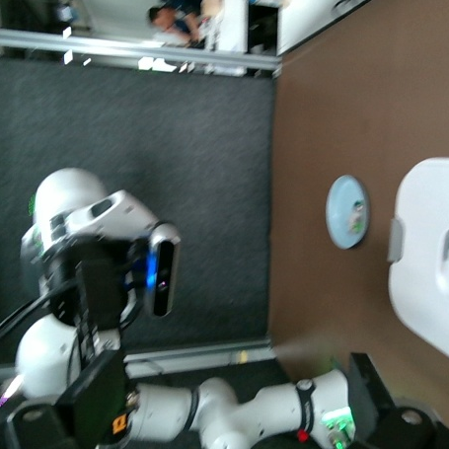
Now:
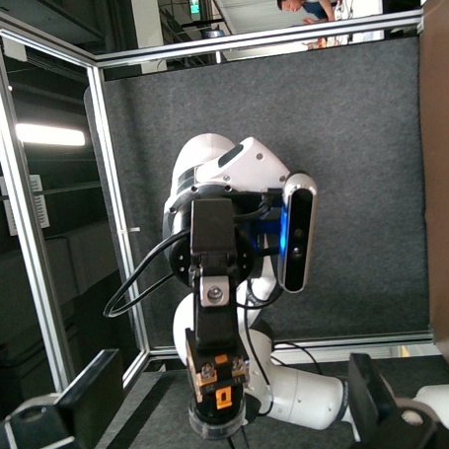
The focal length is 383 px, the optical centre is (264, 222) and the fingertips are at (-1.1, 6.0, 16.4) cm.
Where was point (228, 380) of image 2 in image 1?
[124, 410]
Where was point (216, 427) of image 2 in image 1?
[110, 446]
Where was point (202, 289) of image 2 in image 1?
[98, 342]
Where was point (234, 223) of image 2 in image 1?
[114, 278]
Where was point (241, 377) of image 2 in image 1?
[132, 406]
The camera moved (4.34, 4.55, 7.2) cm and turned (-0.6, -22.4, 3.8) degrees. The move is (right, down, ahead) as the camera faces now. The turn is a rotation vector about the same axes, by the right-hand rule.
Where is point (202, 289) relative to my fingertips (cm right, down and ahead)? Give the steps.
Match in image 1: (98, 342)
Lens distortion: small
With the camera's turn undone = (98, 342) rotated by (0.6, 22.4, -3.8) degrees = (265, 333)
Shift in x = 265 - 202 = 63 px
Pixels from centre = 265 - 264 = 1 px
Depth = (focal length * move right - pixels from centre * move ahead) / shift = (383 * 4.34 - 1 * 7.2) / 63 = (1662.22 - 7.2) / 63 = 1655.02 / 63 = 26.3 cm
Right of the camera = (x - centre x) * depth / focal length = (202 - 264) * 26.3 / 383 = -4.3 cm
Down from the camera = (y - centre y) * depth / focal length = (289 - 222) * 26.3 / 383 = 4.6 cm
From the fingertips = (right, down, depth) - fingertips = (-4.3, 4.6, 26.3) - (-1.1, 6.0, 16.4) = (-3.2, -1.4, 9.9) cm
If I closed now, would that point be between the fingertips? no
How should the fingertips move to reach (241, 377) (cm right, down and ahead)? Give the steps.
Match in image 1: (132, 406)
Lens distortion: small
With the camera's turn undone = (132, 406) rotated by (0.6, 22.4, -3.8) degrees = (298, 396)
Shift in x = 298 - 241 = 57 px
Pixels from centre = 298 - 264 = 34 px
Depth = (focal length * move right - pixels from centre * move ahead) / shift = (383 * 4.34 - 34 * 7.2) / 57 = (1662.22 - 244.8) / 57 = 1417.42 / 57 = 24.9 cm
Right of the camera = (x - centre x) * depth / focal length = (241 - 264) * 24.9 / 383 = -1.5 cm
Down from the camera = (y - centre y) * depth / focal length = (377 - 222) * 24.9 / 383 = 10.1 cm
From the fingertips = (right, down, depth) - fingertips = (-1.5, 10.1, 24.9) - (-1.1, 6.0, 16.4) = (-0.4, 4.1, 8.5) cm
If I closed now, would that point be between the fingertips? no
